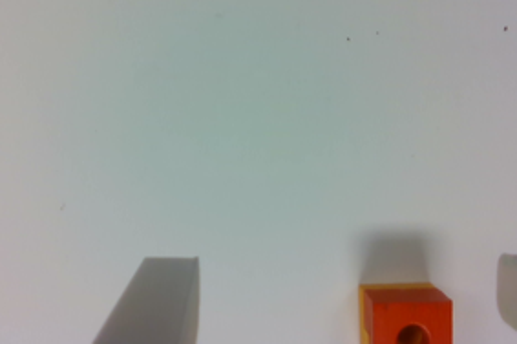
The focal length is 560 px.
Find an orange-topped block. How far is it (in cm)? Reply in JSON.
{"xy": [400, 313], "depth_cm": 28.1}
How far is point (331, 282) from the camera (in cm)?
31.1
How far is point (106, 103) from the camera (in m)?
0.308
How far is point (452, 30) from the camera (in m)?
0.305
